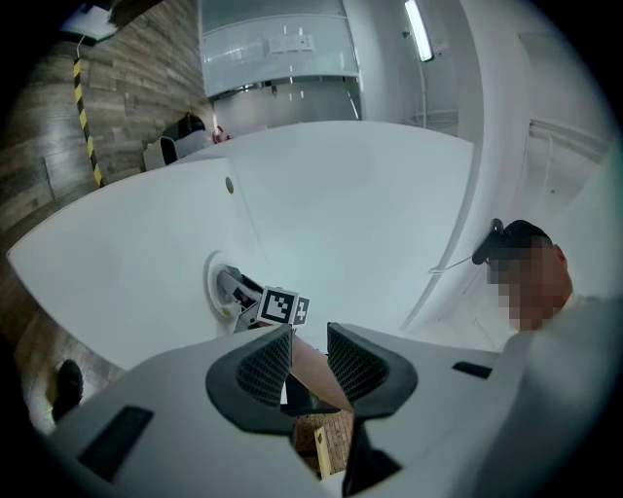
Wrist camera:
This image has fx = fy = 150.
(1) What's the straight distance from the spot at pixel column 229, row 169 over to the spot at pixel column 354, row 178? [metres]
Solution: 0.510
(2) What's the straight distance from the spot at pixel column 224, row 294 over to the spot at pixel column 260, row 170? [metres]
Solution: 0.470
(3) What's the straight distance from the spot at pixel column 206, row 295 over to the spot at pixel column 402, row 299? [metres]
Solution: 1.612
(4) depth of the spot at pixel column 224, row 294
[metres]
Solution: 0.297
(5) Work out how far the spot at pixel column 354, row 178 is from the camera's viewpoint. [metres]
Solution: 0.600
